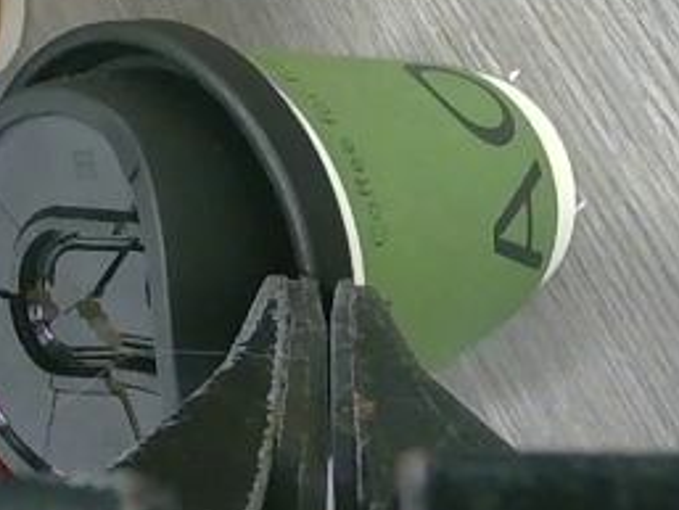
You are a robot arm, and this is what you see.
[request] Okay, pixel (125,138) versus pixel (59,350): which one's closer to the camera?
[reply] Pixel (125,138).
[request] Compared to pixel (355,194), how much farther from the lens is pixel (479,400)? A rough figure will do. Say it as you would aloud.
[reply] One hundred twelve millimetres.
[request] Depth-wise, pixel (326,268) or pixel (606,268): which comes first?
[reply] Pixel (326,268).
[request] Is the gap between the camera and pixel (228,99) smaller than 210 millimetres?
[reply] Yes.
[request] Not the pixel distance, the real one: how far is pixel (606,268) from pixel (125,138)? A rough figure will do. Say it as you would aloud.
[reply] One hundred thirty-four millimetres.
